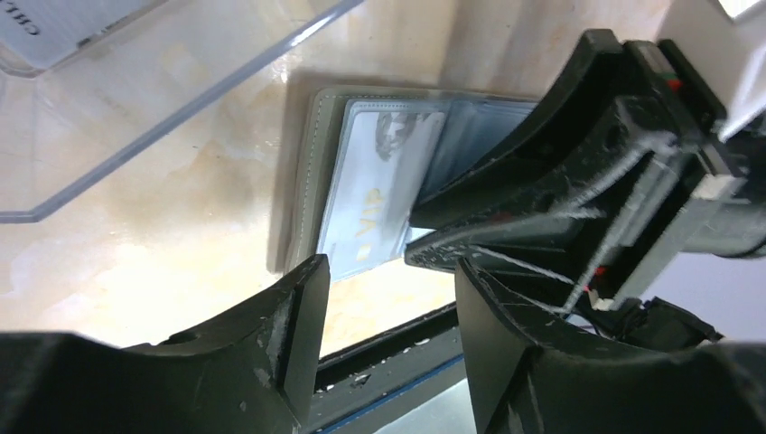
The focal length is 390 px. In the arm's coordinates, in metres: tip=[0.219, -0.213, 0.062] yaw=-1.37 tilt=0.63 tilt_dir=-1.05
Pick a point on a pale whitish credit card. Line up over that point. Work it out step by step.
Pale whitish credit card: pixel (389, 139)
Where the gripper would land: (330, 205)
Gap right in the picture ≈ 0.032 m
Gap up in the picture ≈ 0.025 m
Picture right, in the arm's axes = (cos(yaw), sin(yaw)) = (cos(-1.37), sin(-1.37)) = (0.199, -0.980)
Picture up, in the arm's axes = (-sin(yaw), cos(yaw)) = (0.980, 0.199)
Move = gap right × picture right + gap up × picture up = 0.032 × (0.199, -0.980) + 0.025 × (0.980, 0.199) = (0.031, -0.026) m
Target = tip + move = (0.219, -0.213) + (0.031, -0.026) = (0.250, -0.239) m
Length of the move = √(0.031² + (-0.026)²) = 0.040 m
Lined up already (within 0.02 m)? 0.040 ≥ 0.02, so no
